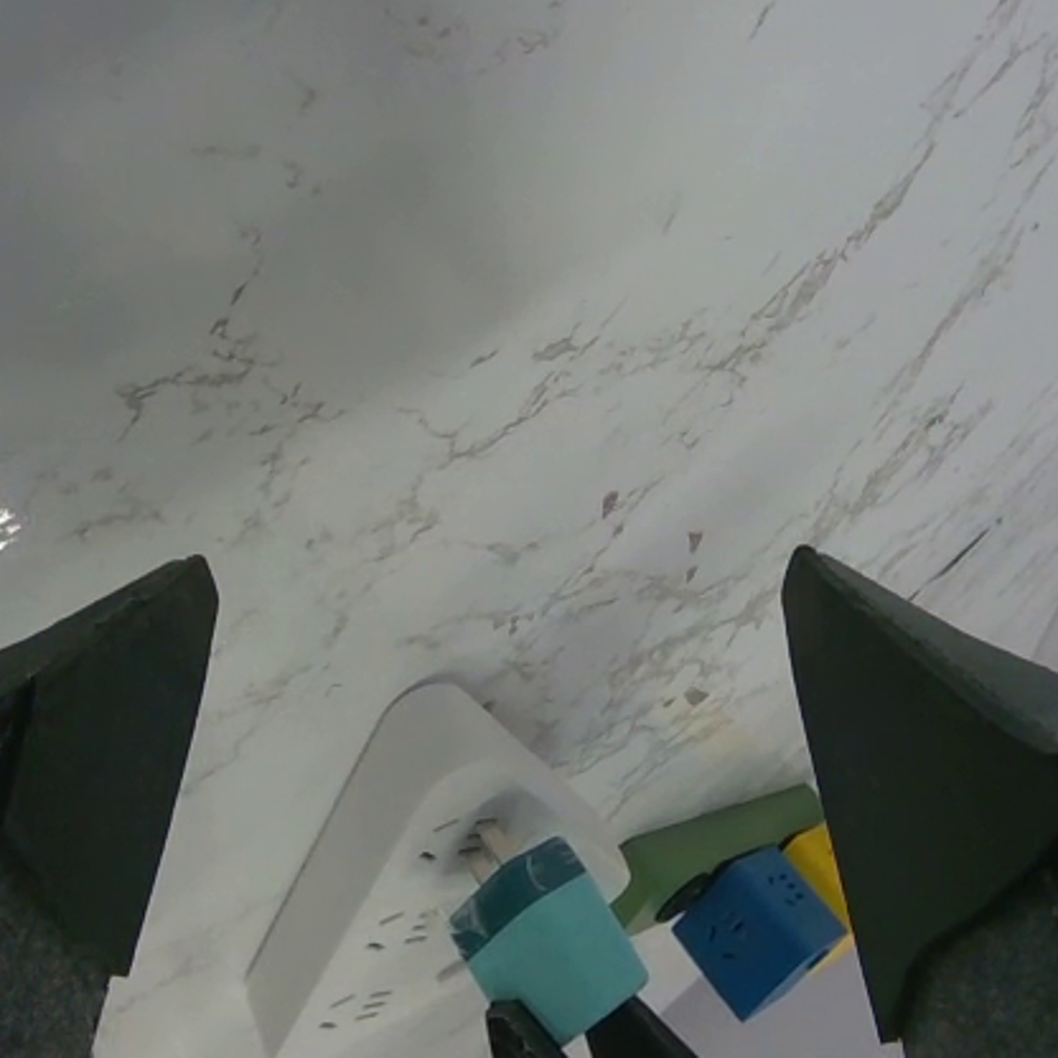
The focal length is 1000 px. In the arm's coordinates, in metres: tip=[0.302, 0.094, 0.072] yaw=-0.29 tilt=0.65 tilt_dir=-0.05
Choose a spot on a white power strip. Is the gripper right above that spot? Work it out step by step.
White power strip: pixel (357, 954)
Spot straight below the gripper: (291, 363)
Error right in the picture ≈ -0.022 m, after correcting for the viewing angle (in raw pixels, the point is right of the landing spot)
Error up in the picture ≈ -0.202 m
Picture right, in the arm's axes = (cos(yaw), sin(yaw)) = (cos(-0.29), sin(-0.29)) = (0.958, -0.286)
Picture up, in the arm's axes = (-sin(yaw), cos(yaw)) = (0.286, 0.958)
Move = error right · picture right + error up · picture up = -0.022 · (0.958, -0.286) + (-0.202) · (0.286, 0.958) = (-0.079, -0.187) m
New position = tip + move = (0.302, 0.094) + (-0.079, -0.187) = (0.223, -0.093) m
Length of the move = √((-0.079)² + (-0.187)²) = 0.203 m
Lined up (within 0.02 m)? 0.203 ≥ 0.02, so no
